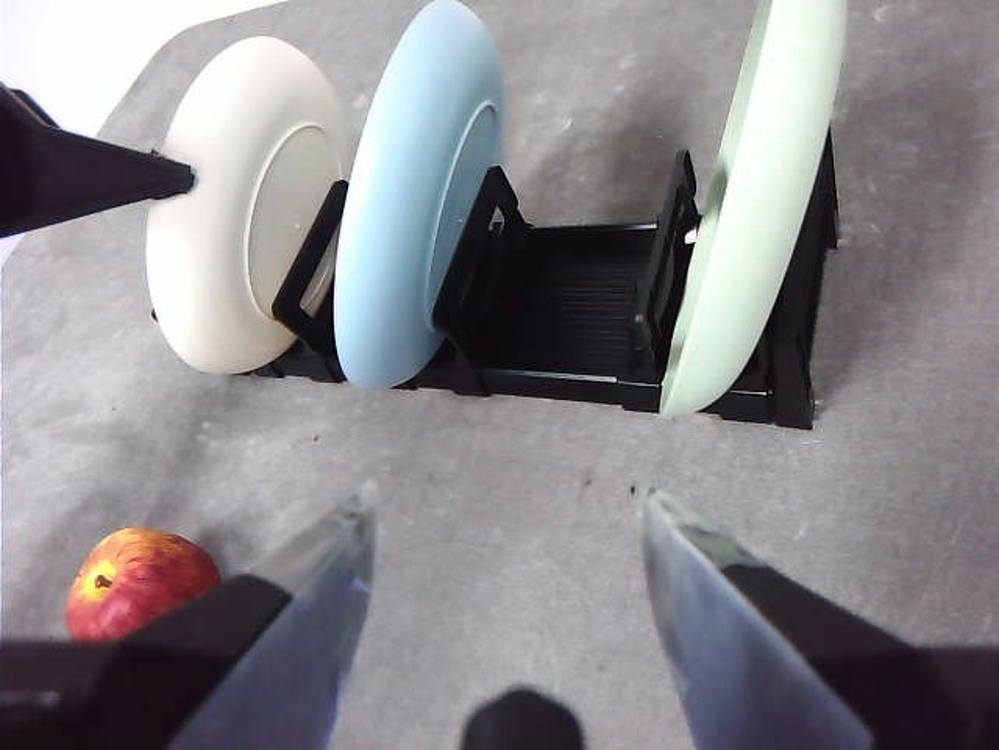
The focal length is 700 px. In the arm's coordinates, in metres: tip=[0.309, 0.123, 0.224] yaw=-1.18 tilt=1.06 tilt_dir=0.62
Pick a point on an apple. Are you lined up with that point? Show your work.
Apple: at (136, 580)
Going straight down, the gripper lands at: (695, 725)
Error right in the image ≈ -0.276 m
Error up in the image ≈ 0.079 m
Image right, in the arm's axes = (cos(yaw), sin(yaw)) = (cos(-1.18), sin(-1.18)) = (0.381, -0.925)
Image up, in the arm's axes = (-sin(yaw), cos(yaw)) = (0.925, 0.381)
Move = error right × image right + error up × image up = -0.276 × (0.381, -0.925) + 0.079 × (0.925, 0.381) = (-0.032, 0.285) m
Goal = tip + move = (0.309, 0.123) + (-0.032, 0.285) = (0.277, 0.408) m
Distance to move = √((-0.032)² + 0.285²) = 0.287 m
Lined up (within 0.02 m)? 0.287 ≥ 0.02, so no
